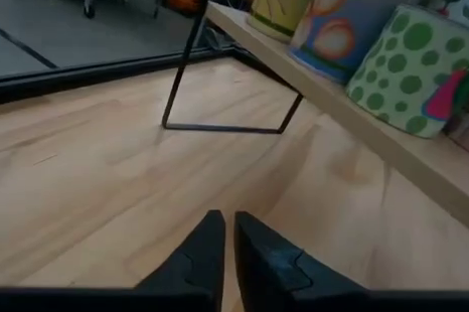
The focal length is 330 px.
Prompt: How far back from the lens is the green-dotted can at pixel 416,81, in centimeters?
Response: Approximately 17.7 cm.

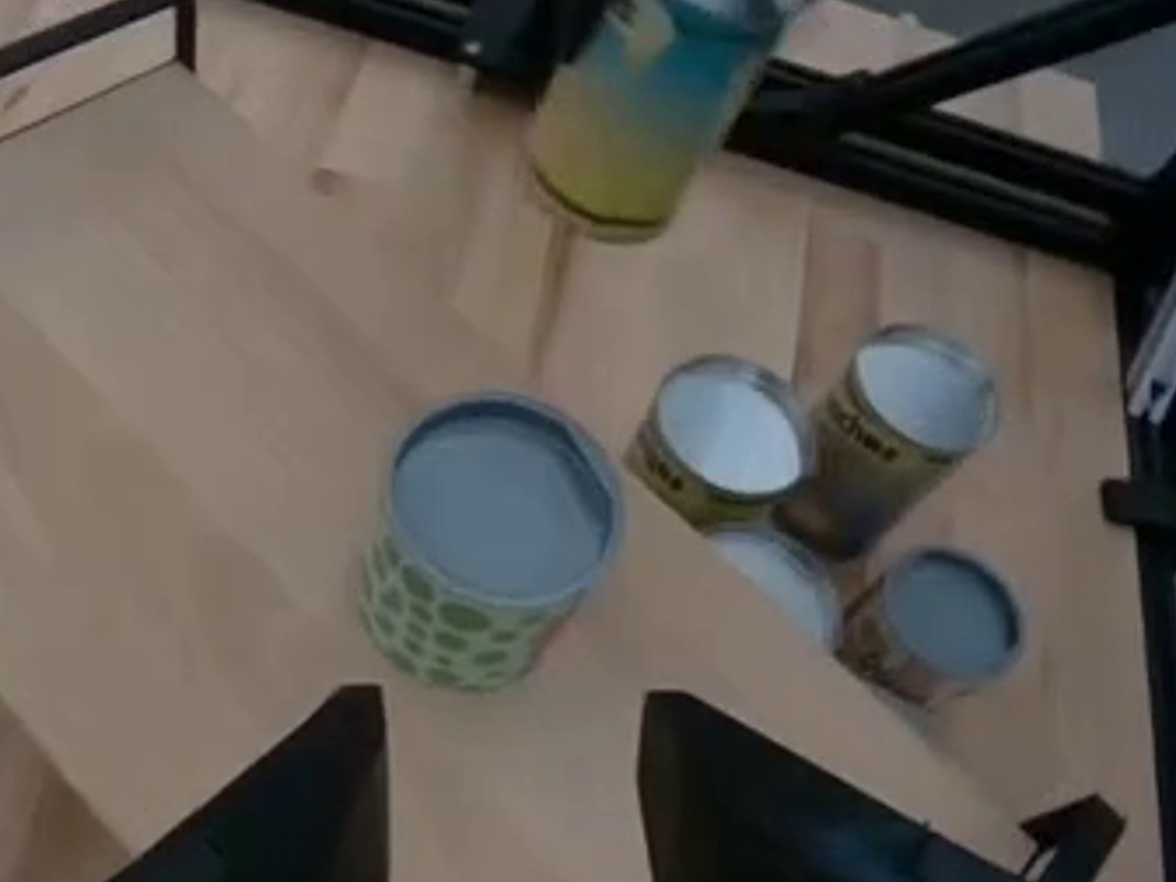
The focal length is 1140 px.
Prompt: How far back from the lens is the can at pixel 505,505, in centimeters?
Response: Approximately 29.7 cm.

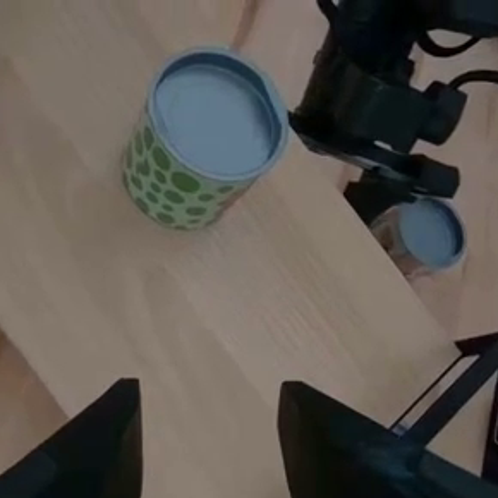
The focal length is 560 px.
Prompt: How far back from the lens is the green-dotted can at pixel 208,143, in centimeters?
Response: Approximately 24.0 cm.

